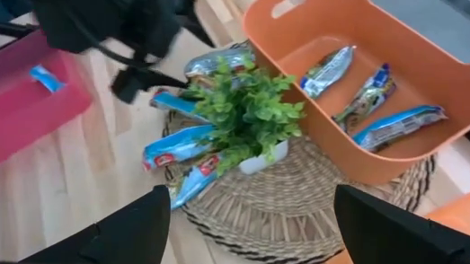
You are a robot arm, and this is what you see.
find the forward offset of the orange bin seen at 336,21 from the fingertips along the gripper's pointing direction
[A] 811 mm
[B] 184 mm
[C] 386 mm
C
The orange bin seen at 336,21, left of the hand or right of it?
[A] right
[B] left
A
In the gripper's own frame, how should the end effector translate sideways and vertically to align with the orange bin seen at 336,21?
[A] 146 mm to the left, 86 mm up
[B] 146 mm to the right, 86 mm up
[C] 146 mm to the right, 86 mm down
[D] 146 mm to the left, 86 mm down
B
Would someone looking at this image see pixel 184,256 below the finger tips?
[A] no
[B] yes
B
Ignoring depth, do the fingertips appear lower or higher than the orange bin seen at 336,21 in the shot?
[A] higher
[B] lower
B
